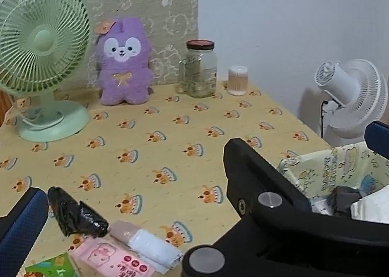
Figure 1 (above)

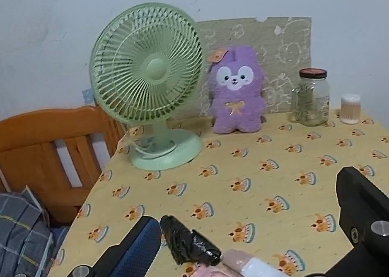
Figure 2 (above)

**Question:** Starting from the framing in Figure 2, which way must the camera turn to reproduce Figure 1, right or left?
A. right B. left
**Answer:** A

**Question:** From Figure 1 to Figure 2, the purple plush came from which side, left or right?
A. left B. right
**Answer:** A

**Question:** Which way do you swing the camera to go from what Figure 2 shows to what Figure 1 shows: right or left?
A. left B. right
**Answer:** B

